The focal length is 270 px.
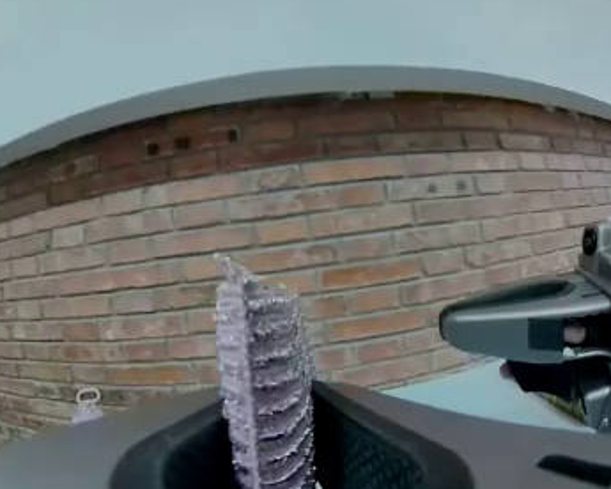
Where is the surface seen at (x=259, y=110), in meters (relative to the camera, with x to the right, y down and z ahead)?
(-0.105, -0.318, 0.592)

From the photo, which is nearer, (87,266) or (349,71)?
(349,71)

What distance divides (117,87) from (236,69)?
0.247 meters

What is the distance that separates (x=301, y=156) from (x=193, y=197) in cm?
26.3

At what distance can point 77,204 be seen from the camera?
0.544 meters

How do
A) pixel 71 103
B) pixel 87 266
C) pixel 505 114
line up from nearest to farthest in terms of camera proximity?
pixel 71 103 < pixel 87 266 < pixel 505 114

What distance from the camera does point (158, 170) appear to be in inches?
22.30

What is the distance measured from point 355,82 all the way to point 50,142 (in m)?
0.742

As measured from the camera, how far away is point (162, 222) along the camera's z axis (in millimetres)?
564

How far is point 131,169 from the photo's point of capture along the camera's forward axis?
560 millimetres

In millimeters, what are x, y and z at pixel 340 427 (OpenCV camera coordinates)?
(13, 63, 81)

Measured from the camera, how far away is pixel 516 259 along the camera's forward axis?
2.104 ft

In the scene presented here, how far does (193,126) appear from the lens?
1.893 feet

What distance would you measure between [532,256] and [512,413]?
459 mm

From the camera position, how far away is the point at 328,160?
1.980 feet

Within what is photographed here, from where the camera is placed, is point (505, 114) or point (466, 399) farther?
point (505, 114)

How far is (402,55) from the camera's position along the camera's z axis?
47.9cm

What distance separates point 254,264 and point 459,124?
643 millimetres

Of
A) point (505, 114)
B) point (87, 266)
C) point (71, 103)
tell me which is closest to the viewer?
point (71, 103)

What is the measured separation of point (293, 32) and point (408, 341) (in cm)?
71.9

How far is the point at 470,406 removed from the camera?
1.472ft

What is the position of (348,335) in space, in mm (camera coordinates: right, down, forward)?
(98, 207, 590)

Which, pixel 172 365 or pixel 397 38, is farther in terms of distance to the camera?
pixel 172 365
